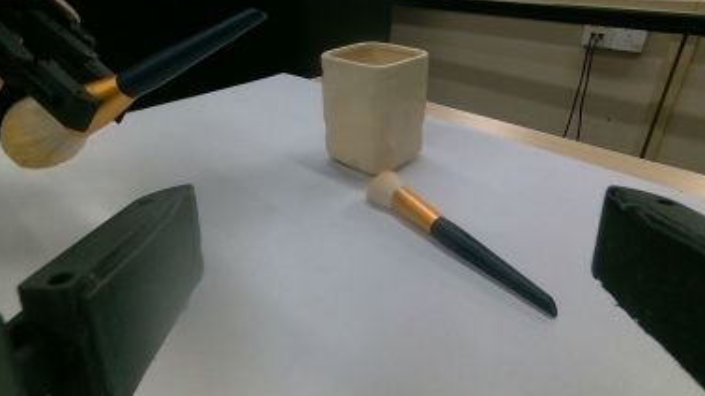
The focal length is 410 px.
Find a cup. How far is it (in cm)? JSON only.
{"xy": [373, 71], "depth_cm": 33.6}
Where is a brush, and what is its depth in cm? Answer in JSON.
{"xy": [389, 195], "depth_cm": 33.3}
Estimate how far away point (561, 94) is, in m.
1.429
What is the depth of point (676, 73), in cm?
119.7
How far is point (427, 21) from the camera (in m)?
1.667
